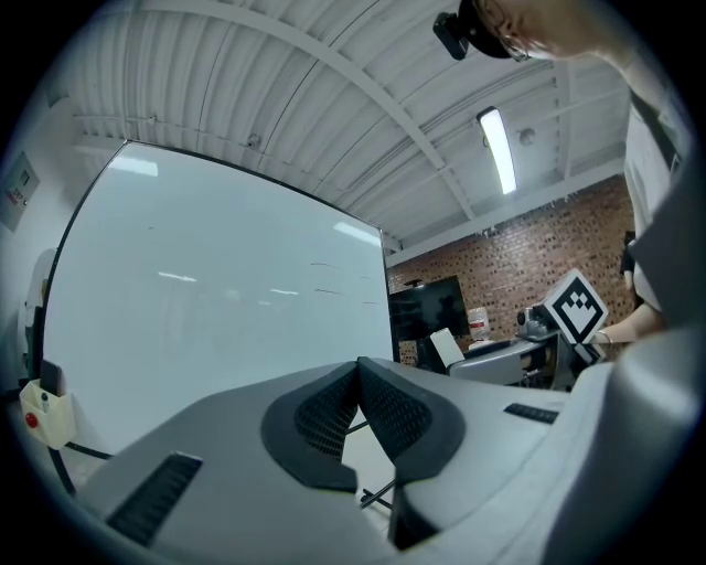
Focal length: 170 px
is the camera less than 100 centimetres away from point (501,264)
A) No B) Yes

A

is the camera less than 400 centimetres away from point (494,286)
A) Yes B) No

A

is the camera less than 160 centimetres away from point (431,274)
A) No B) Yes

A

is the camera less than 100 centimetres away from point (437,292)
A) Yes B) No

B

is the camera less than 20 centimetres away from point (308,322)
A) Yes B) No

B

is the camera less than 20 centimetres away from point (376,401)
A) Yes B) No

A

